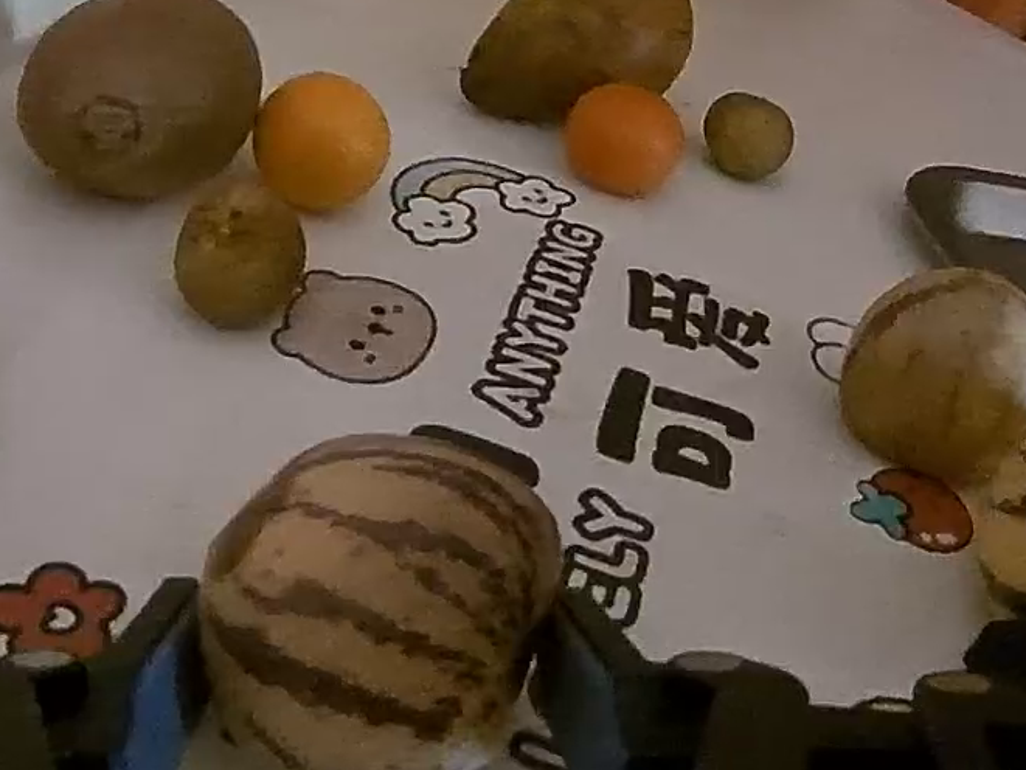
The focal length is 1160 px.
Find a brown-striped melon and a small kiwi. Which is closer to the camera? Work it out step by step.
Brown-striped melon: at (374, 623), depth ≈ 12.5 cm
Small kiwi: at (241, 253), depth ≈ 22.9 cm
Depths: 12.5 < 22.9
Answer: brown-striped melon
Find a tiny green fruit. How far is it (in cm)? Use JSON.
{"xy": [748, 137], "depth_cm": 33.3}
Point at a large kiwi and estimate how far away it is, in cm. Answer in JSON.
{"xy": [137, 87], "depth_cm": 24.7}
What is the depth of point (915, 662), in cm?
19.2
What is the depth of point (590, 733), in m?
0.115
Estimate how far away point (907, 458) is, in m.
0.233
